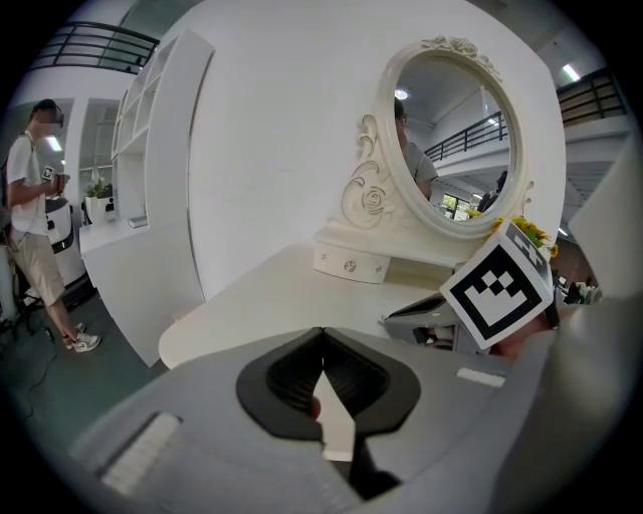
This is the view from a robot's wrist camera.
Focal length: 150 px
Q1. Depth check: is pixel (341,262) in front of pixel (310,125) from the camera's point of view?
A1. yep

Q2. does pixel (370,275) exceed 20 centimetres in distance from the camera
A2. yep

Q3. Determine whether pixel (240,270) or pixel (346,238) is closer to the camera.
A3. pixel (346,238)

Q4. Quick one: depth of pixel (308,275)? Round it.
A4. approx. 35 centimetres

